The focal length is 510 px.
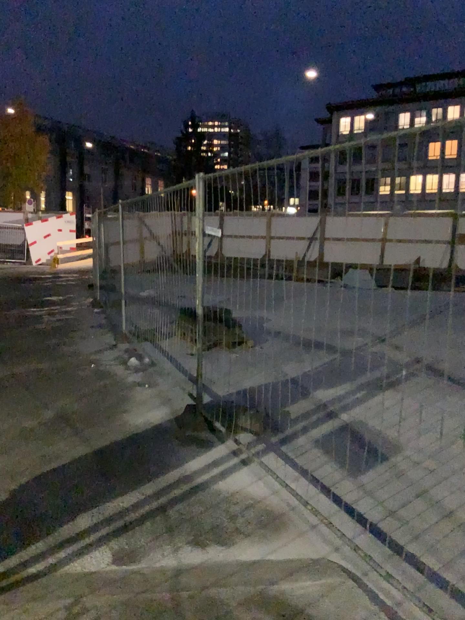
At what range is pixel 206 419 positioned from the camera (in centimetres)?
400

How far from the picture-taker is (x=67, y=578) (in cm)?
227

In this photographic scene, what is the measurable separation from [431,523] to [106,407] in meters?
2.71

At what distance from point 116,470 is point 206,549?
1032mm

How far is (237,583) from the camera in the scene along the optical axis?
2230 millimetres

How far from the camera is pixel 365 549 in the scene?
97.2 inches

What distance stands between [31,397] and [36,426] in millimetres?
714

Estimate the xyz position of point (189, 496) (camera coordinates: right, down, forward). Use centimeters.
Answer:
(-25, 113, 300)

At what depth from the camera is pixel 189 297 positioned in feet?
15.0

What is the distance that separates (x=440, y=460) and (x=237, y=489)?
4.70 feet

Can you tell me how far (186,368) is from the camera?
4441 mm

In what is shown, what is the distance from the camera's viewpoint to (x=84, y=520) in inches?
108

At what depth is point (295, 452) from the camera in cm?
358

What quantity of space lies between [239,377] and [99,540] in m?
1.29

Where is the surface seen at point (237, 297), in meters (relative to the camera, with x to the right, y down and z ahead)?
(0.04, -0.04, 3.41)

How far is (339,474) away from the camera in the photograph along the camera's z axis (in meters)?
3.32

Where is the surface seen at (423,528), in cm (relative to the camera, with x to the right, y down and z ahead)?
(101, 118, 271)
